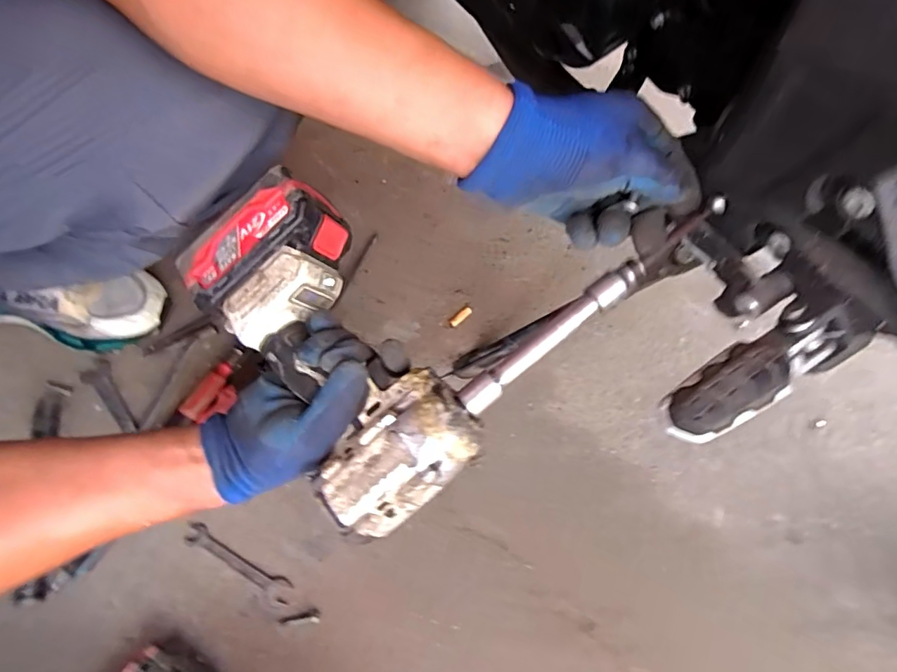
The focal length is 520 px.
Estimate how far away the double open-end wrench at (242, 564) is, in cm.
47.9
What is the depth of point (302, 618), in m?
0.46
